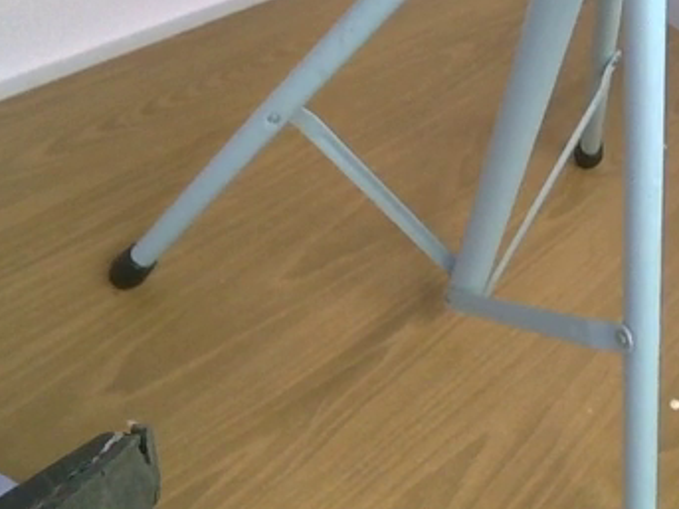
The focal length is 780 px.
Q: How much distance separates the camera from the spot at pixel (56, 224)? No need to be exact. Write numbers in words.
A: Forty-six centimetres.
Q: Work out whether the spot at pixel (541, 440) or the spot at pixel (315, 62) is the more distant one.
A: The spot at pixel (541, 440).
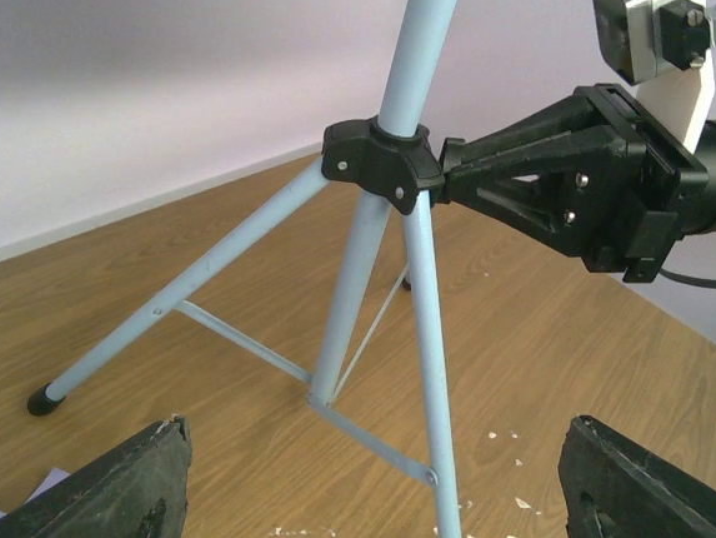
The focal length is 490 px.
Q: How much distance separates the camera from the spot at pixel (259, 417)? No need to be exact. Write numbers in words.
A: Forty-one centimetres.
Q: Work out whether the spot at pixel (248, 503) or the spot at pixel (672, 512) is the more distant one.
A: The spot at pixel (248, 503).
